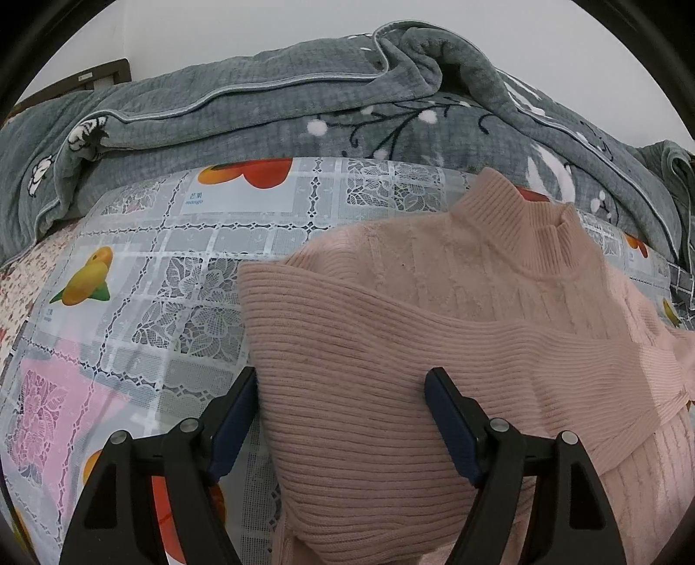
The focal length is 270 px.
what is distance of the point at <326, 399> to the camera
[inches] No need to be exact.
4
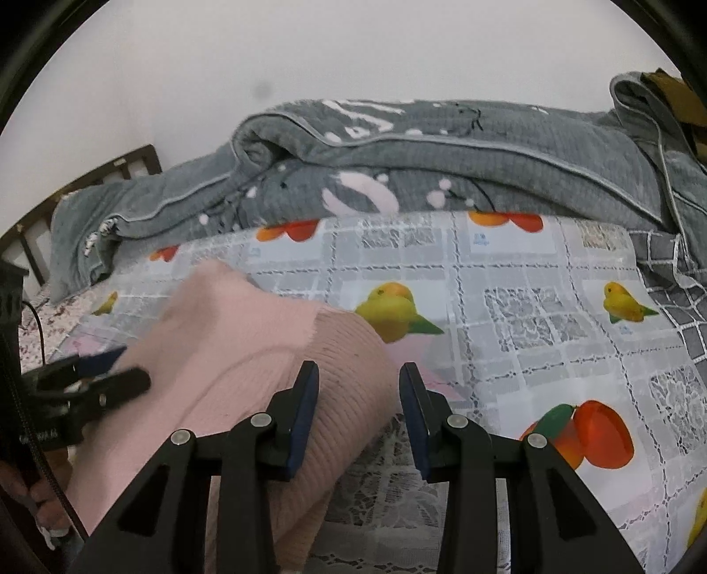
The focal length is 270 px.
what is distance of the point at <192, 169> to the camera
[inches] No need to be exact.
17
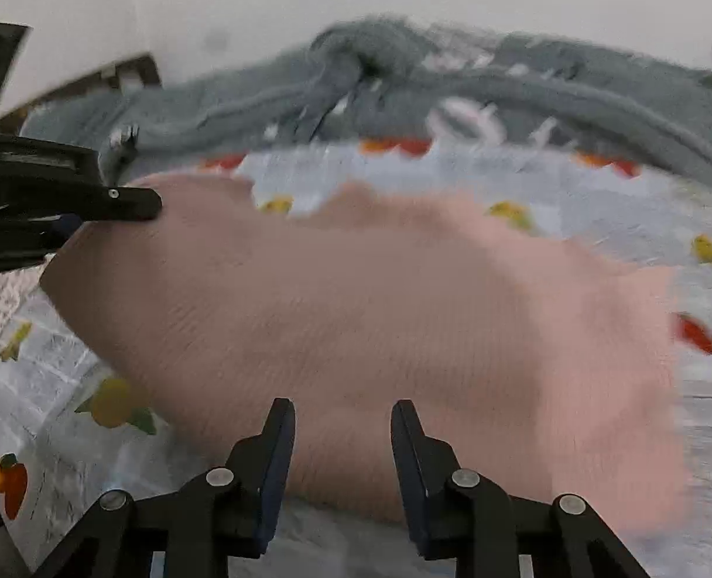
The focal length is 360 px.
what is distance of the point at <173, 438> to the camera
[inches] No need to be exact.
7
